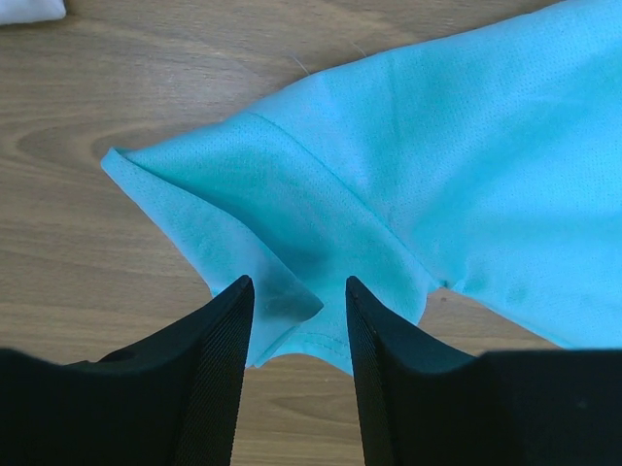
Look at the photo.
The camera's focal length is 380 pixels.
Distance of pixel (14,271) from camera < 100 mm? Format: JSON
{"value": false}
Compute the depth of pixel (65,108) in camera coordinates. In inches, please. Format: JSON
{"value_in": 7}
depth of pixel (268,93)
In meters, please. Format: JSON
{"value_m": 0.18}
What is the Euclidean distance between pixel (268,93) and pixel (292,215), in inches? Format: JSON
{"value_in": 2}
